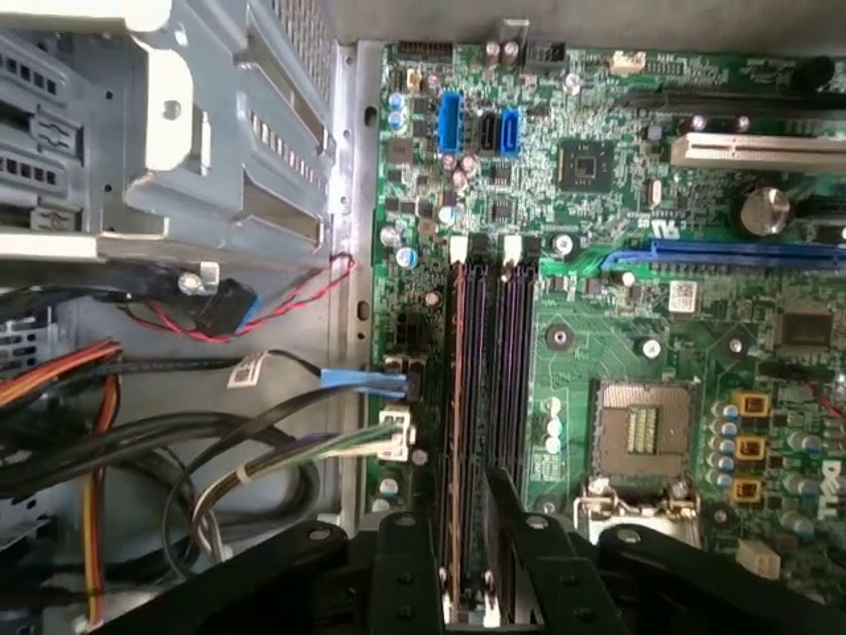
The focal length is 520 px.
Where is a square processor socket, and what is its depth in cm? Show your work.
Position in the image: (641, 438)
Opposite edges: (596, 429), (691, 433)
Apparent size = √((691 − 596)² + (433 − 429)²) = 95 px
True size ≈ 4.1 cm
Distance = focal length × true size / apparent size = 520 × 4.1 / 95 = 22.4 cm
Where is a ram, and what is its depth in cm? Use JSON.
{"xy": [459, 384], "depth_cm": 21.5}
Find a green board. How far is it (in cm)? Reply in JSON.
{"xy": [595, 173], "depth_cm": 21.6}
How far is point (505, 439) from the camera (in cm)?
21.9
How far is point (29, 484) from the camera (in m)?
0.15
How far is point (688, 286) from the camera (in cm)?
22.0
